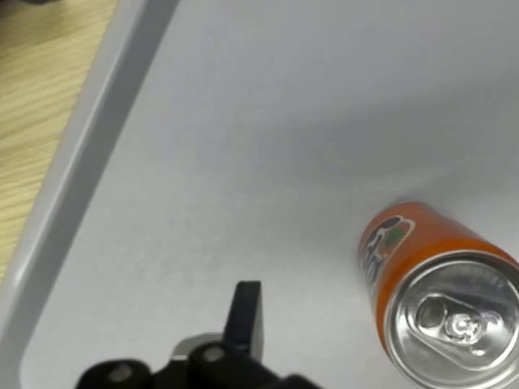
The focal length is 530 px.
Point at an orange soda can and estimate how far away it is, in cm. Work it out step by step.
Pixel: (455, 305)
Opposite edges: (399, 370), (483, 238)
Size in the image = √((483 - 399)² + (370 - 238)²) = 156 px
True size ≈ 5.9 cm
Depth = focal length × true size / size in the image = 530 × 5.9 / 156 = 20.0 cm
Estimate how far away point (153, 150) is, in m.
0.276
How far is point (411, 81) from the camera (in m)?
0.268
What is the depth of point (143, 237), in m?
0.287
